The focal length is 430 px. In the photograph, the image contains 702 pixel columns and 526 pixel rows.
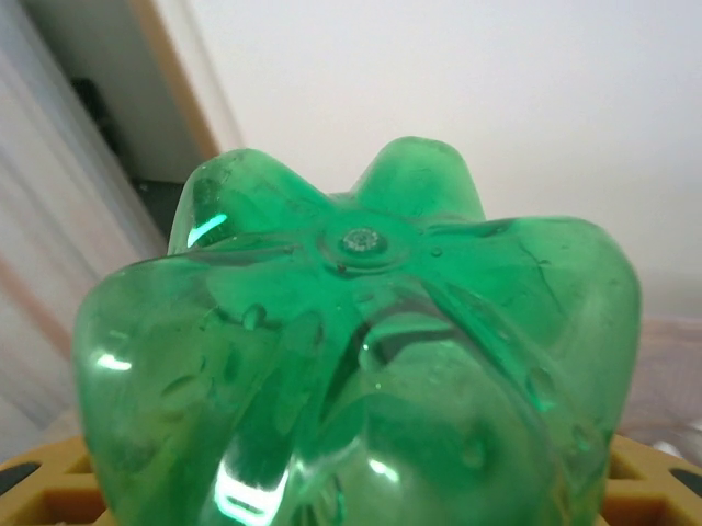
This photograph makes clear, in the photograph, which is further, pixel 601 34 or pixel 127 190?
pixel 127 190

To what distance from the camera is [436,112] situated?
520 millimetres

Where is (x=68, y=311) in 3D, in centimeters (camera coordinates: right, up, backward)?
(-53.9, -9.9, -82.5)

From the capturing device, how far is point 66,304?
0.819 m

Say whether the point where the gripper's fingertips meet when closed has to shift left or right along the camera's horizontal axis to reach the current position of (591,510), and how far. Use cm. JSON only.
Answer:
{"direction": "right", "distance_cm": 3.3}

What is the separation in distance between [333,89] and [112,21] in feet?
9.454

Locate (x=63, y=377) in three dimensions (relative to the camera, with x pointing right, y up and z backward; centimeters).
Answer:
(-55.4, -22.8, -83.1)

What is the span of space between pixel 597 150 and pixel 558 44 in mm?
119

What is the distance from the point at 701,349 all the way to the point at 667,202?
0.234m

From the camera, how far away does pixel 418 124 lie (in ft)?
1.778

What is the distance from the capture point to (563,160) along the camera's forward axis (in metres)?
0.481

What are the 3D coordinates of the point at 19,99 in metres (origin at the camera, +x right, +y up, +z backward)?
(-0.544, 0.267, -0.708)

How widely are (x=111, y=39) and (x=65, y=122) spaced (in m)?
2.614

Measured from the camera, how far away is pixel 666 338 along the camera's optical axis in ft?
0.941

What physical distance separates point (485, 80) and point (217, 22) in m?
0.380

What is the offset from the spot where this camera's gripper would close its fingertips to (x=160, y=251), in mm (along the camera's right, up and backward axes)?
(-412, 53, -849)

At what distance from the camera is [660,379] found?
30.7cm

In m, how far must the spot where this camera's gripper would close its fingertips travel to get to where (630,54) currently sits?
0.450

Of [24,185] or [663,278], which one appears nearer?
[663,278]

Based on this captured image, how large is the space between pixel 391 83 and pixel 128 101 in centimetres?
329.8

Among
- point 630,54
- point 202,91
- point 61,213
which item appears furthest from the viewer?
point 61,213

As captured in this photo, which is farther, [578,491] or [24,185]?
[24,185]

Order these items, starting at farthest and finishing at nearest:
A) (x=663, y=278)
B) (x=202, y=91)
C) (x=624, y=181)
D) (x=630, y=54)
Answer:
(x=202, y=91)
(x=663, y=278)
(x=624, y=181)
(x=630, y=54)

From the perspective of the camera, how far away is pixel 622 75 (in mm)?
403

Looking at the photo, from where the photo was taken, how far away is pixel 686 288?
1.653 feet

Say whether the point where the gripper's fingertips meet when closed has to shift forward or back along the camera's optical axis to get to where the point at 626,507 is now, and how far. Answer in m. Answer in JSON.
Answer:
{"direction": "back", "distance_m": 0.038}

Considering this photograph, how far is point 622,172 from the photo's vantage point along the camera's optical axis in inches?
18.02
